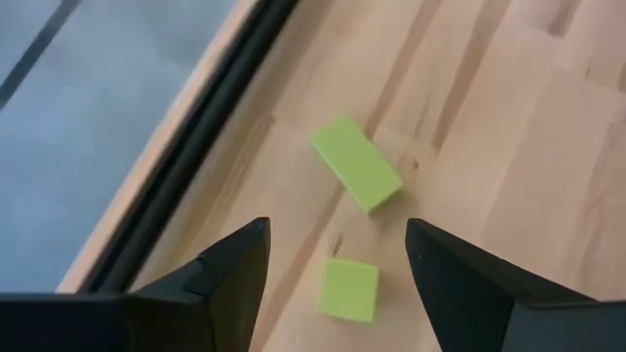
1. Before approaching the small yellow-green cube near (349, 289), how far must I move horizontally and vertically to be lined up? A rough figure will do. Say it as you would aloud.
right by one centimetre; down by six centimetres
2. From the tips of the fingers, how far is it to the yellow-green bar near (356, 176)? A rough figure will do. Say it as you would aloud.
nine centimetres
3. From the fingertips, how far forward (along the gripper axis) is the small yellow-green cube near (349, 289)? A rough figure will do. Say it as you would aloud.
four centimetres
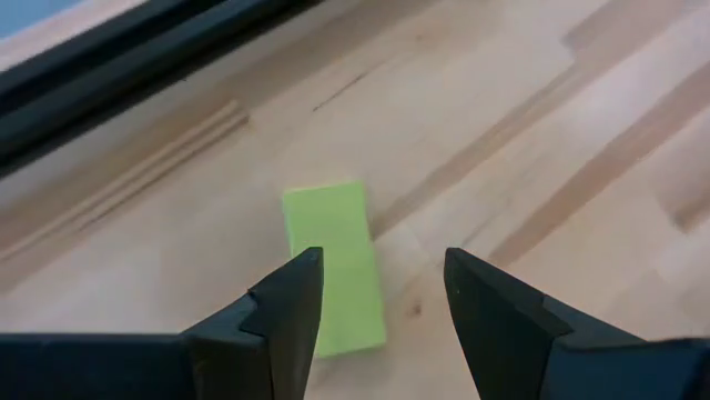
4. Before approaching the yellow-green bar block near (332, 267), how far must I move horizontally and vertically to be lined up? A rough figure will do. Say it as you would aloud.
left by two centimetres; down by one centimetre
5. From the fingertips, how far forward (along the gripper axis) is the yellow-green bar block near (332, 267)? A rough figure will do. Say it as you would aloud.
two centimetres
